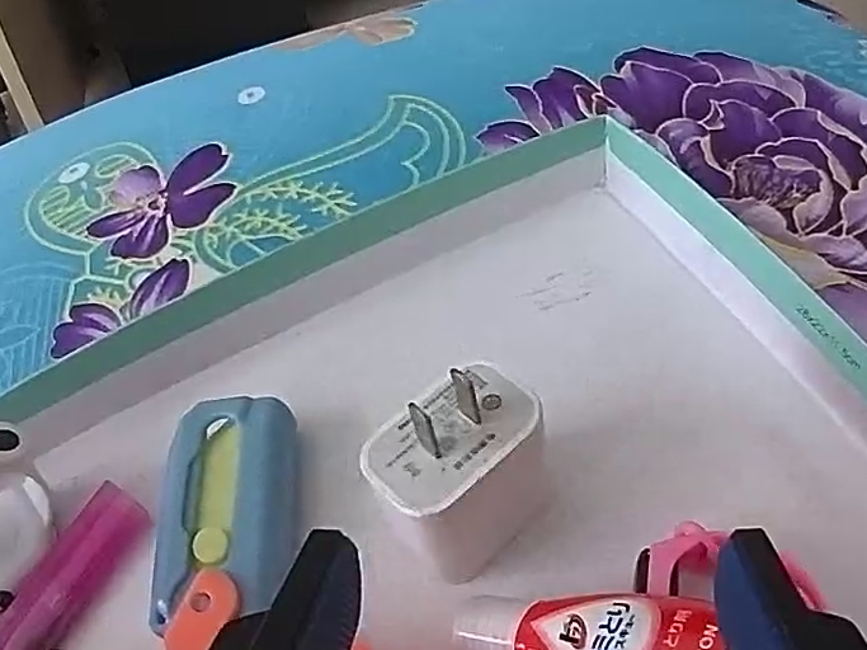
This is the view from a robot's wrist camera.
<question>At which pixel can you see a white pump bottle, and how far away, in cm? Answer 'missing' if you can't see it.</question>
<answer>missing</answer>
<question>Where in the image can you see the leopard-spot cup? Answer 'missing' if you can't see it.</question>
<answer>missing</answer>
<question>Any idea how wide the white plug charger is? Measure in cm. Roughly is fine. Answer 'missing' if you can't see it.</question>
<answer>4</answer>
